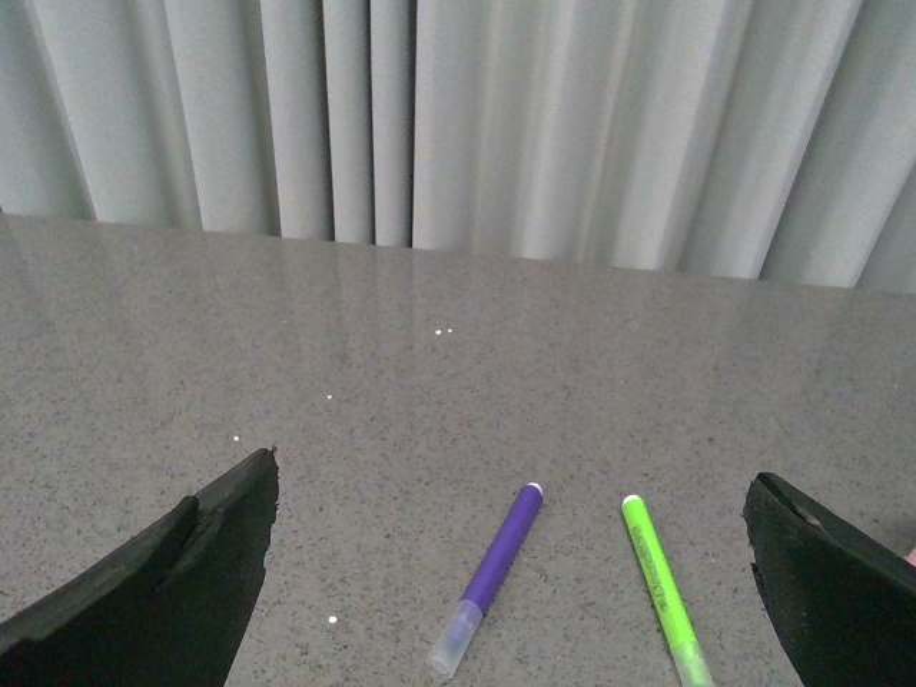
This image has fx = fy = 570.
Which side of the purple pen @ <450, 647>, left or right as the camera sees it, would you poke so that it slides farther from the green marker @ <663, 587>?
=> Right.
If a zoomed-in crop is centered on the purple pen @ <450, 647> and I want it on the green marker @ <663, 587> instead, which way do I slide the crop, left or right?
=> Right.
